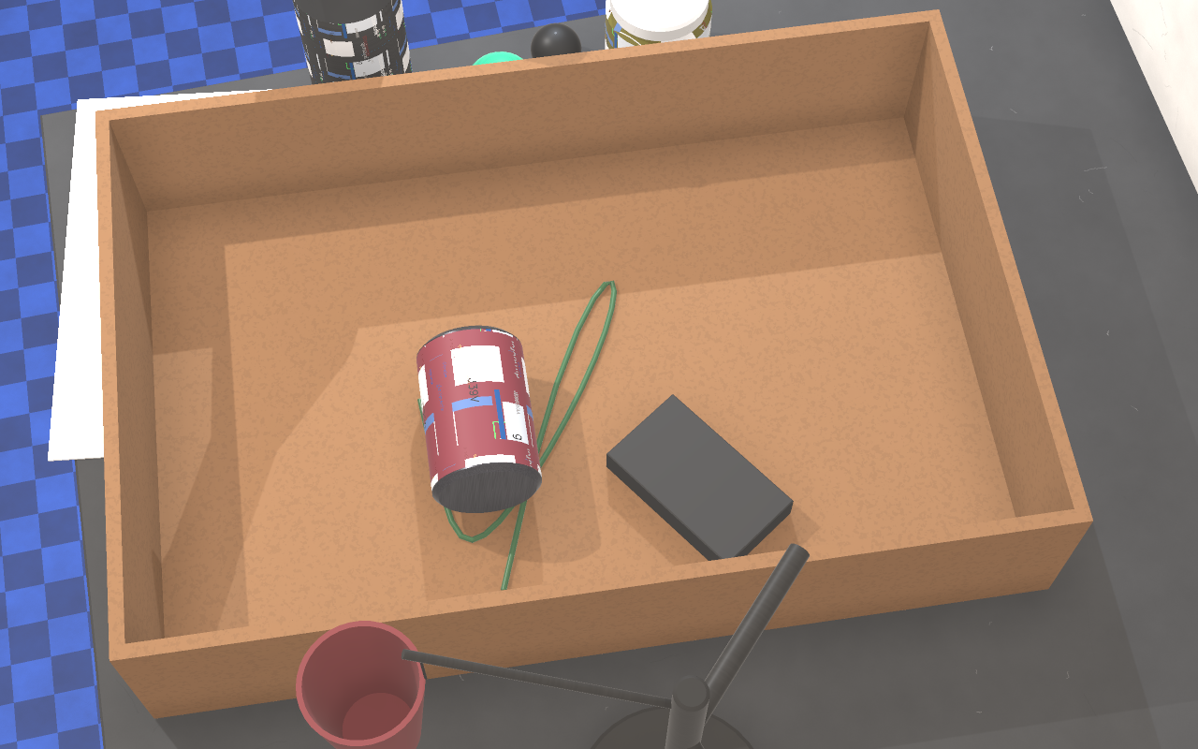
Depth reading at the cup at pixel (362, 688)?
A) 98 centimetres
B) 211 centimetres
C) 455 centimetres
A

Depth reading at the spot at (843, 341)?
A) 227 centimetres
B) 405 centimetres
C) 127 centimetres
C

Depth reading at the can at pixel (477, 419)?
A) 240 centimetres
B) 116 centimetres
B

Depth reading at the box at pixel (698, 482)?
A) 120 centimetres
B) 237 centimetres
A

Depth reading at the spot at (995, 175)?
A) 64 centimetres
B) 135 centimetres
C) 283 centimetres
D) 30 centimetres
B

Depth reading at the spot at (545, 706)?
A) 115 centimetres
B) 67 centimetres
A

